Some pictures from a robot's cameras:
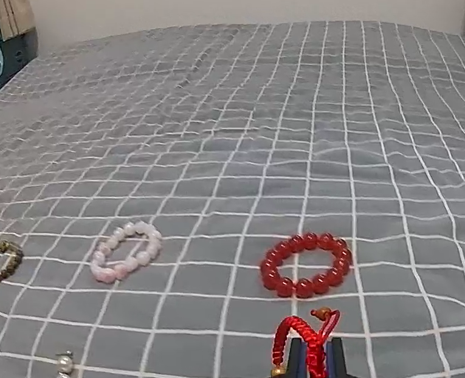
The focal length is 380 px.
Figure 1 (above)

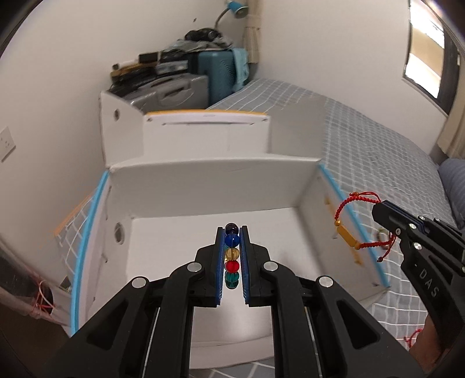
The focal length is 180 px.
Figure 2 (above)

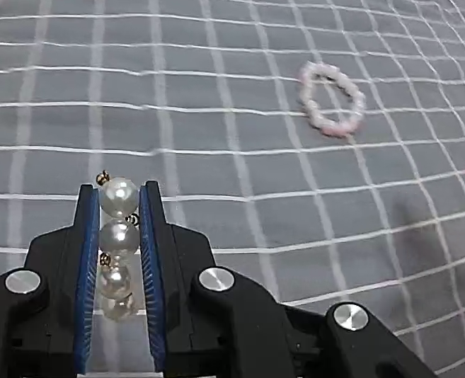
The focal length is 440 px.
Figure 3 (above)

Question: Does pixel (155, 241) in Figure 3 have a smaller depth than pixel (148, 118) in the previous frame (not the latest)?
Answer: yes

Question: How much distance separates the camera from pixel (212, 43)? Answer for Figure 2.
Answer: ~27.3 in

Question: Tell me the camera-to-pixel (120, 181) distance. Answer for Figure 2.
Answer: ~8.9 in

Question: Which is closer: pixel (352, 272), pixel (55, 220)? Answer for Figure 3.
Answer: pixel (55, 220)

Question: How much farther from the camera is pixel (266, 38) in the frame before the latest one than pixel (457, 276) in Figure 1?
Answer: 22.4 in

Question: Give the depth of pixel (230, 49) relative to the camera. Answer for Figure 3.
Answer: ~14.2 in

